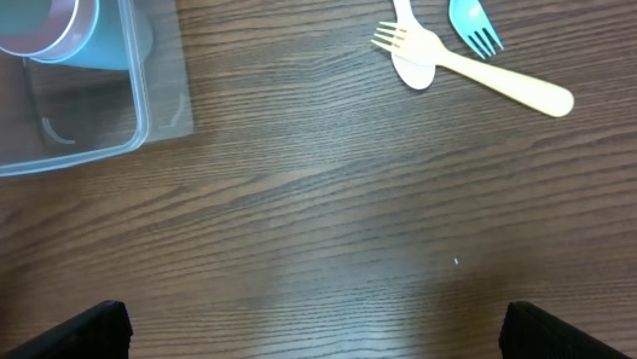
what is distance of the point at 505,79 to the camera
(Unit: millimetres) -> 299 mm
How far away from the viewer does the point at 415,324 sit, in millimetres? -> 339 mm
Compute the depth of the point at 611,47 in camera coordinates. (Unit: millimetres) -> 295 mm
Between the point at 511,314 and the point at 126,253, which is at greater depth? -> the point at 126,253
Give me the range from the camera to the point at 496,180. (Unit: millimetres) -> 318 mm
